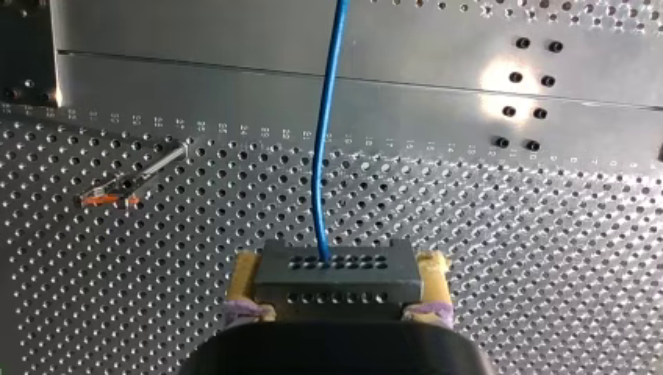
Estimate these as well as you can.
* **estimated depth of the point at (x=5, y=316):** 496 mm
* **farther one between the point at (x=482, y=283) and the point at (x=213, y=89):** The point at (x=482, y=283)
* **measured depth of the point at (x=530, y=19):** 415 mm
